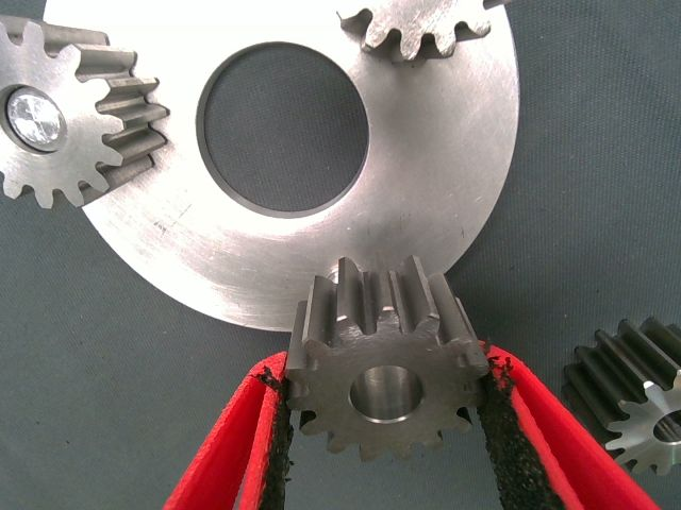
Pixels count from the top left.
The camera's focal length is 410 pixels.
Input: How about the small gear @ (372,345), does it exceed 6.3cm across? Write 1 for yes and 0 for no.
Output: 0
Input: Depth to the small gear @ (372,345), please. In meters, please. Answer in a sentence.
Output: Measured from the camera, the small gear @ (372,345) is 0.078m away.
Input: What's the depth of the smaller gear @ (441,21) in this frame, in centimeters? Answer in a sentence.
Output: The estimated depth of the smaller gear @ (441,21) from the camera is 8.3cm.
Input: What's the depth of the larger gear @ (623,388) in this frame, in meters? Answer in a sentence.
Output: Along the camera's viewing axis, the larger gear @ (623,388) is 0.142m out.
